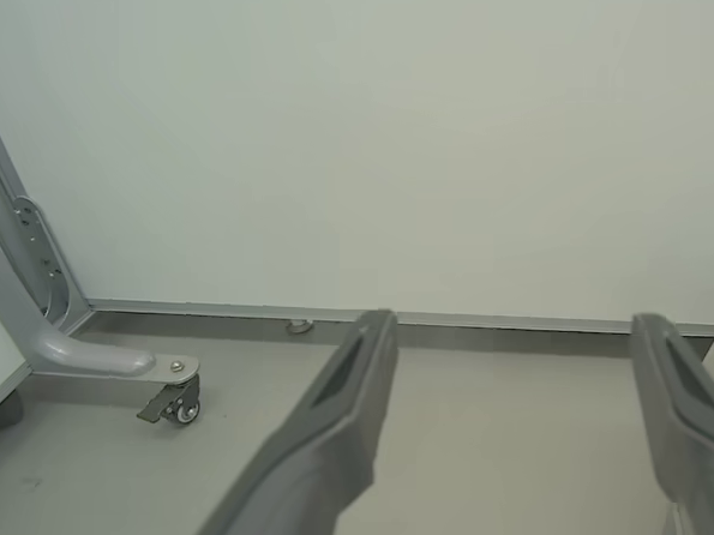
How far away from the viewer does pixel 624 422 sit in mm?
670

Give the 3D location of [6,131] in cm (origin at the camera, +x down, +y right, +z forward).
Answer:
(-16.6, -41.9, 81.9)

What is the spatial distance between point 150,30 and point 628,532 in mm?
731

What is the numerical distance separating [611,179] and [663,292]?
6.68 inches

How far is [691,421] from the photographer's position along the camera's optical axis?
74 mm

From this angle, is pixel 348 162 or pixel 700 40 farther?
pixel 348 162

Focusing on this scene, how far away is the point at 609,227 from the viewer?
0.651m

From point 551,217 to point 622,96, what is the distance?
0.160 metres

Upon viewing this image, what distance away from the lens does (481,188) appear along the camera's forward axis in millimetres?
674

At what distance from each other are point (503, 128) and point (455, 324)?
11.13 inches

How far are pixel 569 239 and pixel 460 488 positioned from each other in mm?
316

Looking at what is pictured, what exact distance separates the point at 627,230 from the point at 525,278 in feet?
0.462

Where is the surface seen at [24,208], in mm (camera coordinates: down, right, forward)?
(-76, -422, 866)

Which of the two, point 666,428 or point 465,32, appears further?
point 465,32

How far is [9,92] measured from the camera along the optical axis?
0.786m

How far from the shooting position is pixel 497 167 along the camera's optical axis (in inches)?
25.79

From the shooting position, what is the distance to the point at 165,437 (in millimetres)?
801

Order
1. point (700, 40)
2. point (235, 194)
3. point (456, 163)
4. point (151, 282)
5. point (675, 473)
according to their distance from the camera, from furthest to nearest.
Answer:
point (151, 282)
point (235, 194)
point (456, 163)
point (700, 40)
point (675, 473)

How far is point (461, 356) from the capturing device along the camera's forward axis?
0.829 meters

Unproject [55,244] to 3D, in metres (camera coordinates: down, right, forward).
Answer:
(-0.031, -0.400, 0.901)

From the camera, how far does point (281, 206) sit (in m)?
0.767

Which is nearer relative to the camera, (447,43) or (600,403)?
(447,43)

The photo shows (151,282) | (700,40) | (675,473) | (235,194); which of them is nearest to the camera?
(675,473)
